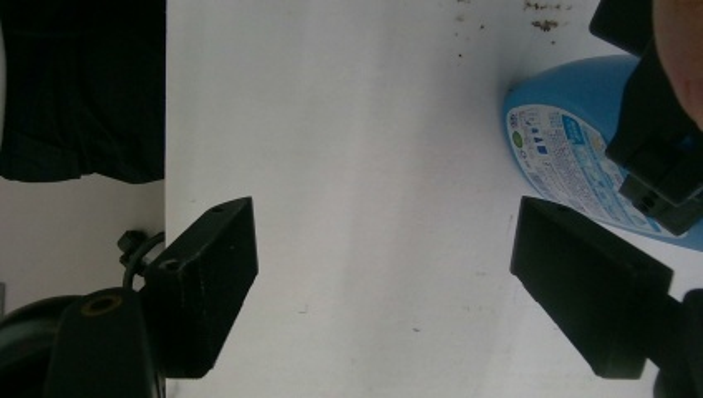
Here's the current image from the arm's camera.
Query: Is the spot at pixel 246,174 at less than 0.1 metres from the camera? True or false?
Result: False.
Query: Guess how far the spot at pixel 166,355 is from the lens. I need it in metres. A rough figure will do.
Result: 0.07 metres.
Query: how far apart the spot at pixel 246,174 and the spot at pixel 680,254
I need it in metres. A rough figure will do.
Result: 0.31 metres.
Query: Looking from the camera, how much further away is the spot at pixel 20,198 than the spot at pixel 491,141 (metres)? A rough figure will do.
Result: 0.72 metres.
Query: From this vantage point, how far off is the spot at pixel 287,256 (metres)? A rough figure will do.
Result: 0.25 metres.
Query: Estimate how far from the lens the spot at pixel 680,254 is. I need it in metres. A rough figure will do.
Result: 0.25 metres.
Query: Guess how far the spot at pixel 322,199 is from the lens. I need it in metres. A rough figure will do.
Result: 0.25 metres.
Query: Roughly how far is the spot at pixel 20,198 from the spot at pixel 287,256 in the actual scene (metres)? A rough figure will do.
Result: 1.10 metres.
